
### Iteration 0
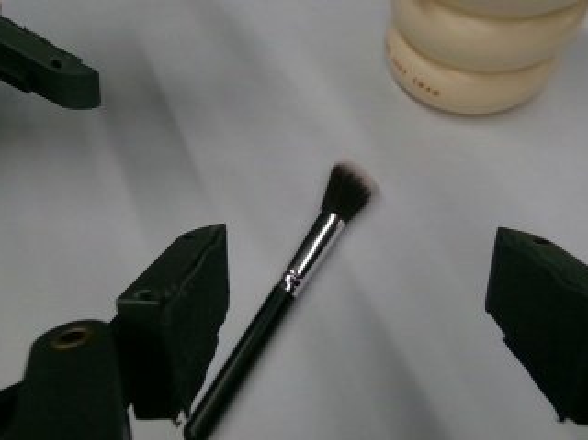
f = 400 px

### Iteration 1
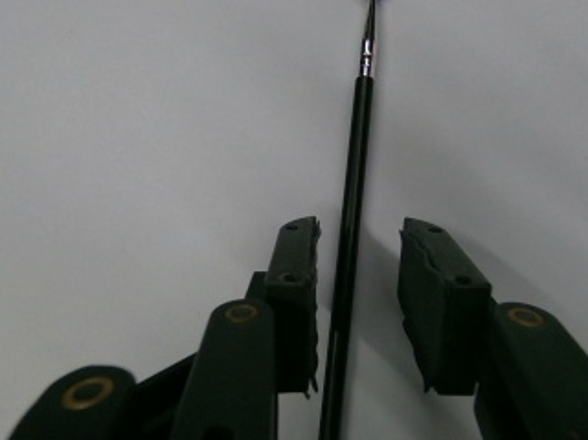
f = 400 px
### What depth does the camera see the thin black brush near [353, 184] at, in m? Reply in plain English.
0.122 m, roughly.

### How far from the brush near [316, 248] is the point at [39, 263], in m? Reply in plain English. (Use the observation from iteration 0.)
My estimate is 0.151 m.

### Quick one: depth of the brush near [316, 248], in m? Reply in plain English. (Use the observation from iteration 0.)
About 0.202 m.

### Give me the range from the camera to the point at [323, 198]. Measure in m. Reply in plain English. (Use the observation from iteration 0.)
It's about 0.215 m away.

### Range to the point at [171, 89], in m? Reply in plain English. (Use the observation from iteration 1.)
I'd estimate 0.140 m.

